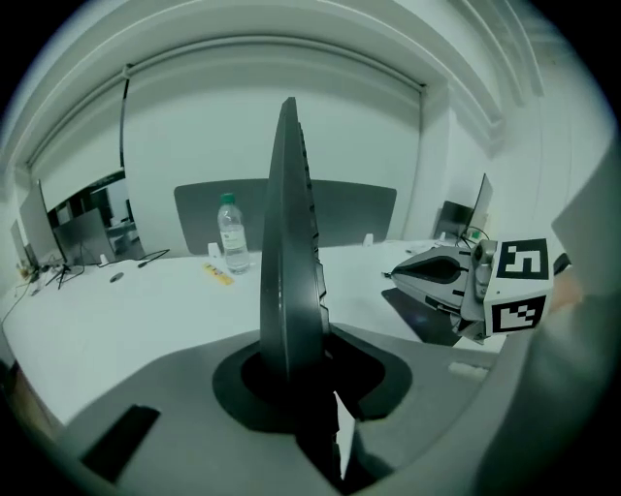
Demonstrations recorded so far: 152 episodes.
Prompt: Find the depth of the black board at (289, 243). [cm] A rough figure will do. Leave out the unit.
Response: 8

Prompt: Please report the distance between the lens and the surface at (262, 191). [cm] A rough figure will do. Leave out the unit.
Response: 42

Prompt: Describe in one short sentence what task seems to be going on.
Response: Someone seems to be using hand-held grippers with square markers at a white table, but the exact task isn't clear.

Prompt: How far from the camera would you say the surface at (208, 155) is, in cm? A rough figure will do. Leave out the unit.
Response: 53

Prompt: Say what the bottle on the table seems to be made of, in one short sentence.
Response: The bottle seems to be made of clear plastic.

Prompt: What's the range from the camera to the surface at (201, 301), in cm? A rough figure will do. Leave out the unit.
Response: 29

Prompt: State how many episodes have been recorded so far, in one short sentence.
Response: So far, 152 episodes have been recorded.

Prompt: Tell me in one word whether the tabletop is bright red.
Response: White.

